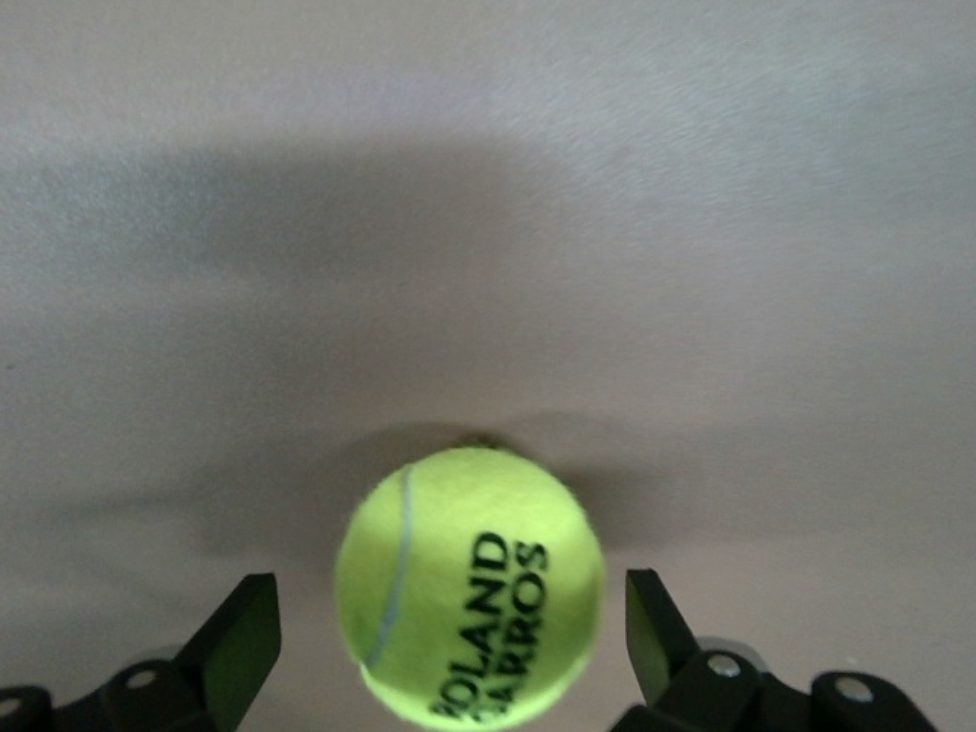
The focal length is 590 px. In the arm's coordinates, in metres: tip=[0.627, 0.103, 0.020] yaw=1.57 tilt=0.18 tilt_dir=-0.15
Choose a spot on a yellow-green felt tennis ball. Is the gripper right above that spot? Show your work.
Yellow-green felt tennis ball: pixel (468, 584)
Where the gripper would land: (452, 583)
Error right in the picture ≈ 0.007 m
Error up in the picture ≈ 0.026 m
Picture right, in the arm's axes = (cos(yaw), sin(yaw)) = (cos(1.57), sin(1.57)) = (0.001, 1.000)
Picture up, in the arm's axes = (-sin(yaw), cos(yaw)) = (-1.000, 0.001)
Move = error right * picture right + error up * picture up = 0.007 * (0.001, 1.000) + 0.026 * (-1.000, 0.001) = (-0.026, 0.007) m
New position = tip + move = (0.627, 0.103) + (-0.026, 0.007) = (0.601, 0.110) m
Distance to move = sqrt((-0.026)^2 + 0.007^2) = 0.027 m
Lined up (within 0.02 m)? 0.027 >= 0.02, so no
